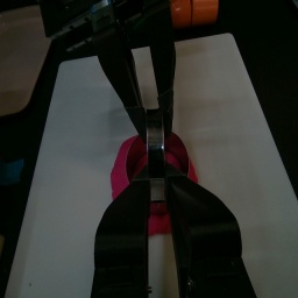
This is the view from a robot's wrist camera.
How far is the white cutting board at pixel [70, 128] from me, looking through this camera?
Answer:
0.201 meters
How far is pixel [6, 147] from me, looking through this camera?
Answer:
0.198 meters
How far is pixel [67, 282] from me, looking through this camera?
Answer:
0.142 meters
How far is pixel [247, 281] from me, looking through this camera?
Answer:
0.066 meters
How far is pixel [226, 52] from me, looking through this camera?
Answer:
0.222 meters
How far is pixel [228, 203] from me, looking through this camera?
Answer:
0.154 meters
